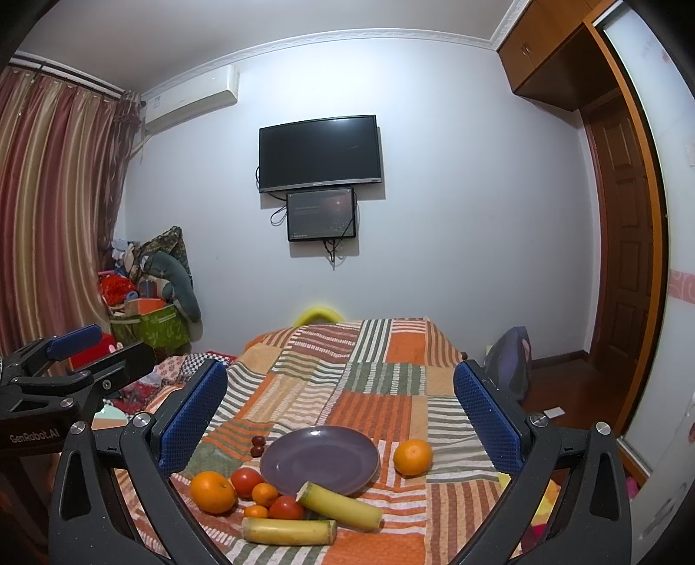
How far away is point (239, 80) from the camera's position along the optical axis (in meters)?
1.42

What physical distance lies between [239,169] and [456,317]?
1672 millimetres

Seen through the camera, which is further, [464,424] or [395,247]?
[395,247]

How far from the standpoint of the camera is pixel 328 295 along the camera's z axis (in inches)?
63.44

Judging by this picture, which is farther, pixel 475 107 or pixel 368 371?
pixel 475 107

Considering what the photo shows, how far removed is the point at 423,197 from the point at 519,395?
1289mm

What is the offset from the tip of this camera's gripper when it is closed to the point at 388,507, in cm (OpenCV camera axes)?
(6.6, 26.4, 14.3)

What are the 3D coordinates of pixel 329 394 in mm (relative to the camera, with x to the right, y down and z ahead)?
(-25, 253, 606)

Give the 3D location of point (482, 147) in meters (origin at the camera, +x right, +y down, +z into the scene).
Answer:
(0.902, -0.886, 1.355)

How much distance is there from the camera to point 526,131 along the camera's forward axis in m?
1.28

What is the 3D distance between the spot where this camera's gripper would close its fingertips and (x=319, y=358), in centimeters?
64.6

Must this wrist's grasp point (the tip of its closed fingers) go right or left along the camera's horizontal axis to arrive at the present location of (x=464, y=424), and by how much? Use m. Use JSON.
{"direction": "right", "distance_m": 0.247}

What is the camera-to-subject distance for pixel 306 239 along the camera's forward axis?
149.7 centimetres

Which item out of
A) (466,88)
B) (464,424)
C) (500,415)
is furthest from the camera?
(466,88)

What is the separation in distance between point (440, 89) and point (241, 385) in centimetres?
192.1

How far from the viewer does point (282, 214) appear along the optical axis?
1.56 meters

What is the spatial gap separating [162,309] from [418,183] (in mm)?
1765

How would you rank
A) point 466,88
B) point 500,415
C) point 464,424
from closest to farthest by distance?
point 500,415 < point 464,424 < point 466,88

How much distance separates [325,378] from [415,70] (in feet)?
6.18

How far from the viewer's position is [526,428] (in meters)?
0.06

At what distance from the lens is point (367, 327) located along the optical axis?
914mm

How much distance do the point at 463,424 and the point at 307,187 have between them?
1400 mm

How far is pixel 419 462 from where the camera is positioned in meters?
0.34

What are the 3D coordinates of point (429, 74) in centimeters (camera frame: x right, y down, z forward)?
(60.0, -142.8, 129.7)

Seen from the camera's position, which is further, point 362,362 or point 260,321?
point 260,321

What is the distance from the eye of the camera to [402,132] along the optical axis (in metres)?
1.40

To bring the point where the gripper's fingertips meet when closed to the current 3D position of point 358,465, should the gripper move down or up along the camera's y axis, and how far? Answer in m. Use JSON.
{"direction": "down", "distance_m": 0.247}
